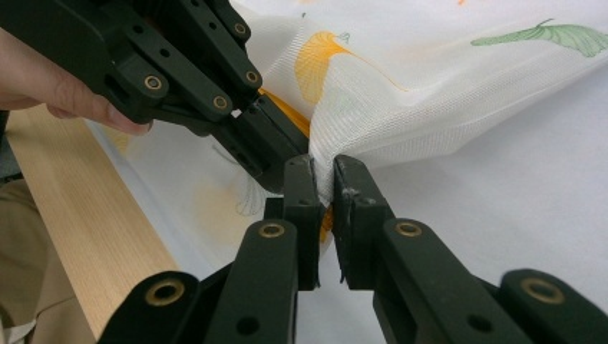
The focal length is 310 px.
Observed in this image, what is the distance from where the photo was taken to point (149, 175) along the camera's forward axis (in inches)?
8.43

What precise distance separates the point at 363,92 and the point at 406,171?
0.067 metres

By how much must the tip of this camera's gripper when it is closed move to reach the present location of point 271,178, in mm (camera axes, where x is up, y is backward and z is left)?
(4, -23, 23)

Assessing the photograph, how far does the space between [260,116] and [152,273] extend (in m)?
0.147

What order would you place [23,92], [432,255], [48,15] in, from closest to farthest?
[432,255] < [48,15] < [23,92]

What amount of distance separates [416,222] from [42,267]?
0.276 metres

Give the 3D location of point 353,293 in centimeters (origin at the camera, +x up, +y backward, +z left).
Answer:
(-5.9, -15.2, -2.4)

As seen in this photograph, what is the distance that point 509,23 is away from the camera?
0.188 meters

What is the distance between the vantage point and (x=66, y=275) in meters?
0.220

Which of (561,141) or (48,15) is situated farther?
(561,141)

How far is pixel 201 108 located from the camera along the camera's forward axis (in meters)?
0.113

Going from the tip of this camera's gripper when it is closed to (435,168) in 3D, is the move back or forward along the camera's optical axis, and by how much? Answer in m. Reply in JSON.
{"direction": "forward", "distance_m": 0.054}

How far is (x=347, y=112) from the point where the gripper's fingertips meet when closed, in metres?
0.030

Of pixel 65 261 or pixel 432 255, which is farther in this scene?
pixel 65 261

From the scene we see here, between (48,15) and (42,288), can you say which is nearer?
(48,15)

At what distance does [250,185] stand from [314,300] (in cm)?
7.6

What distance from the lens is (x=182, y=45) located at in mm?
143

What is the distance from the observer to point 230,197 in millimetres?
191

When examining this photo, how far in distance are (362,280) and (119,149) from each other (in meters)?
0.225

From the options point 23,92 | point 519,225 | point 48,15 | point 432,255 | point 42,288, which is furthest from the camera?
point 42,288

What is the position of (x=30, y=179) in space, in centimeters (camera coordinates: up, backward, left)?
(-0.7, -26.3, 23.2)

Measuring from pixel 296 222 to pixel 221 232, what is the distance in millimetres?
119

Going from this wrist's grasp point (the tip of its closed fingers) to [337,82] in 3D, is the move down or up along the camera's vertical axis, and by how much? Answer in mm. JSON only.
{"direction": "up", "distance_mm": 43}

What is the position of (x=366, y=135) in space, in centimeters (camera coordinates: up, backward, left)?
(1.3, -11.0, -2.2)

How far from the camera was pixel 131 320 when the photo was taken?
51 millimetres

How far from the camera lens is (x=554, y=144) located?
15.6 cm

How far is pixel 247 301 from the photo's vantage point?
0.169ft
